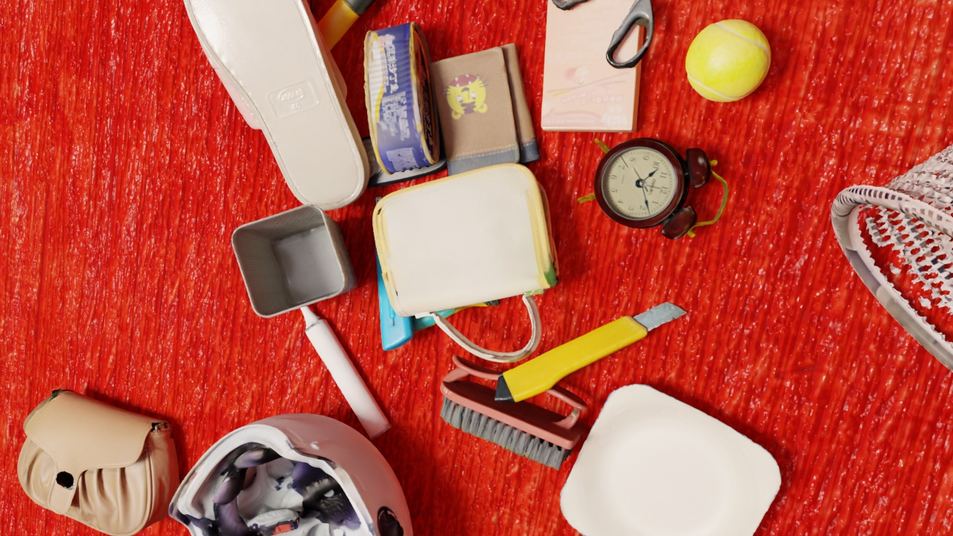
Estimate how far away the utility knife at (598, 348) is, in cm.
63.0
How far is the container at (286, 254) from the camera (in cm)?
68.6
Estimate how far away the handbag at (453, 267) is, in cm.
64.7
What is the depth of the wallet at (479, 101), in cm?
65.2
